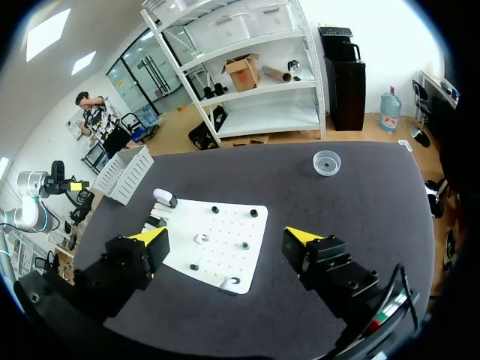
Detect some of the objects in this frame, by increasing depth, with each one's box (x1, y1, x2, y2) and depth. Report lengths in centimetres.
white plastic part: [219, 278, 241, 291]; 21.0 cm
white plastic part: [194, 234, 209, 244]; 24.8 cm
white pegboard: [151, 199, 268, 294]; 26.6 cm
clear round container: [313, 150, 341, 176]; 29.2 cm
white plastic part: [153, 188, 172, 206]; 33.4 cm
white plastic basket: [92, 146, 153, 205]; 45.5 cm
brown cardboard tube: [262, 66, 292, 82]; 105.6 cm
cardboard box: [222, 53, 260, 92]; 106.9 cm
white metal shelf: [200, 69, 316, 107]; 113.3 cm
white metal shelf: [218, 103, 320, 138]; 156.0 cm
cardboard box: [250, 134, 269, 144]; 158.8 cm
black backpack: [188, 106, 227, 150]; 182.1 cm

